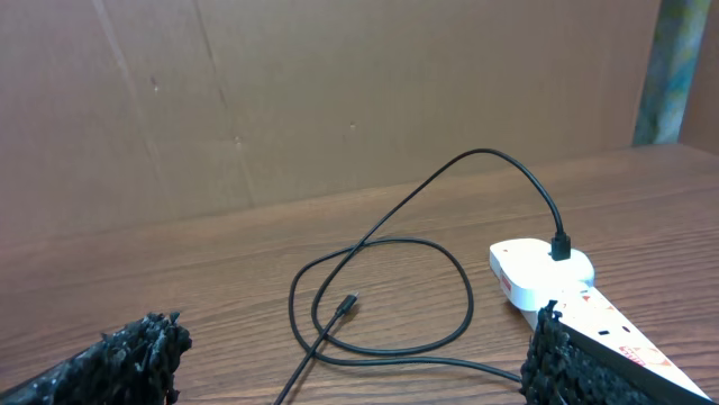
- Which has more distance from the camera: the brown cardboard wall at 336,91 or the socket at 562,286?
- the brown cardboard wall
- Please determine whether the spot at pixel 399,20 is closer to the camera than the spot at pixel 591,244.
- no
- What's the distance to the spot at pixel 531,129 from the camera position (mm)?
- 600 millimeters
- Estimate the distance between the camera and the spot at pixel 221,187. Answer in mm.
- 627 millimeters
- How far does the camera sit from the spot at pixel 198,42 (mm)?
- 536 millimeters
